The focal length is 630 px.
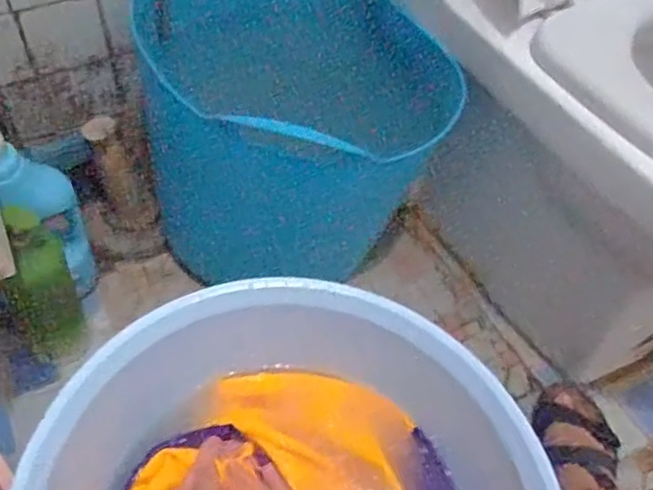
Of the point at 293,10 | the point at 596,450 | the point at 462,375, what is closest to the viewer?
the point at 462,375

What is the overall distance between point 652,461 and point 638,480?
38 millimetres

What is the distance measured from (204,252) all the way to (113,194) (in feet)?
0.56

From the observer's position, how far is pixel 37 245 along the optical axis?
0.85m

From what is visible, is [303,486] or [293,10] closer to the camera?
[303,486]

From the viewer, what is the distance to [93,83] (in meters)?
0.94

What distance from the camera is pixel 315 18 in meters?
0.97

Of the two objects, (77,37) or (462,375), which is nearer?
(462,375)

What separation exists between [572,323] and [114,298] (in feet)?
2.22

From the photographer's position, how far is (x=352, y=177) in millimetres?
1019

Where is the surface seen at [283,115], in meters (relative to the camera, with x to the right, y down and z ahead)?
(-0.071, -0.212, 1.012)

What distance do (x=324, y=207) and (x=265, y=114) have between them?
7.01 inches

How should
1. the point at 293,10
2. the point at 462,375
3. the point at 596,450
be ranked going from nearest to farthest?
the point at 462,375 < the point at 596,450 < the point at 293,10

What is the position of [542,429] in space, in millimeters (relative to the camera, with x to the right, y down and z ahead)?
(276, 238, 854)

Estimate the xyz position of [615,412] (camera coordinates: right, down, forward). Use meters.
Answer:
(0.376, 0.217, 0.872)

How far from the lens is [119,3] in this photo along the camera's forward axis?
0.88 m

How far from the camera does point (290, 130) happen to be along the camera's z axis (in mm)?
1003

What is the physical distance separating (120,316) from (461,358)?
0.58 m

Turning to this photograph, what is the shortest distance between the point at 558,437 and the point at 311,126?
1.852ft

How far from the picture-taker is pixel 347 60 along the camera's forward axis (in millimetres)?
993

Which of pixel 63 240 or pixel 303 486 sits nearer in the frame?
pixel 303 486

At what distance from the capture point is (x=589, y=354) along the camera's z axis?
94.1 centimetres

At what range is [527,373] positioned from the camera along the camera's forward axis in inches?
36.71
